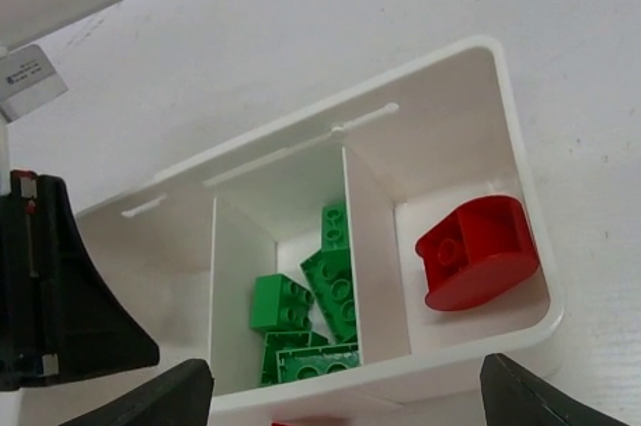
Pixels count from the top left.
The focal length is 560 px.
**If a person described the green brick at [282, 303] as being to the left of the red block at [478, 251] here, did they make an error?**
no

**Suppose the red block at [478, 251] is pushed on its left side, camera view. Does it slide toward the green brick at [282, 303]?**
no

